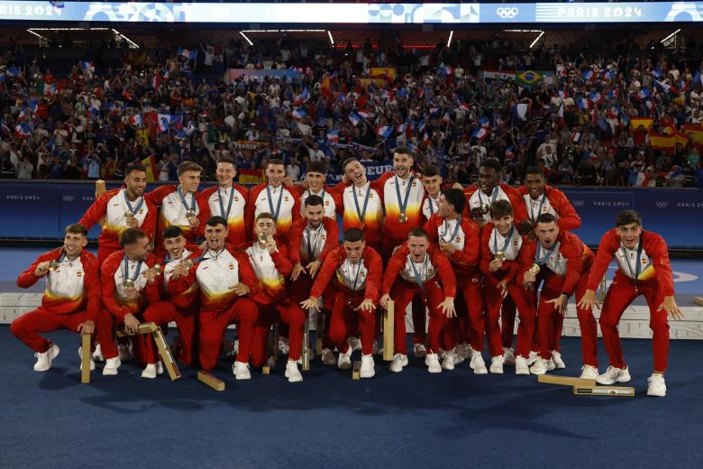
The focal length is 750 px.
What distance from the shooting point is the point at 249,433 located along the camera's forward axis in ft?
18.3

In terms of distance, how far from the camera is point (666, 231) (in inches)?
571

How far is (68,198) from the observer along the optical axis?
14961mm

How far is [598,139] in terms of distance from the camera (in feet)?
61.1

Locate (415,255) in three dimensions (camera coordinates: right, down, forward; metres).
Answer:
(0.64, 0.21, 7.45)

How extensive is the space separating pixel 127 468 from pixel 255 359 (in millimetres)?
2650

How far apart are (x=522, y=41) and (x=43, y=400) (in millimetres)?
23359

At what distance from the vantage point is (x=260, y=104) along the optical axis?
2059 centimetres

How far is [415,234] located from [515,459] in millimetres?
2779

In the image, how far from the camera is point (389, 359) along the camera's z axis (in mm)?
6832

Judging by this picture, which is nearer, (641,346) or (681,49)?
(641,346)

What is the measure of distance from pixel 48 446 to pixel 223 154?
1195cm

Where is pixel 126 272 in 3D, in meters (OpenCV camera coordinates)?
(-2.19, 0.37, 7.34)

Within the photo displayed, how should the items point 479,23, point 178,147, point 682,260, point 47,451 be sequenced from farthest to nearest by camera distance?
point 479,23 → point 178,147 → point 682,260 → point 47,451

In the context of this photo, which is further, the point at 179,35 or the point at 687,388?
the point at 179,35

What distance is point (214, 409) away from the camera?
6160 millimetres

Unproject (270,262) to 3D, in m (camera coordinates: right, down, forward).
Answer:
(-0.81, 0.28, 7.55)

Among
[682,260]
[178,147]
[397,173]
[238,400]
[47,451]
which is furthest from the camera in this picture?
[178,147]

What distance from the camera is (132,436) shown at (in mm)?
5465

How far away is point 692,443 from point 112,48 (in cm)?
2336

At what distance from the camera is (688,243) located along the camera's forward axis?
14.5 metres

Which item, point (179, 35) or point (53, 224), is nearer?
point (53, 224)

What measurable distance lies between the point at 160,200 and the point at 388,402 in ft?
12.2
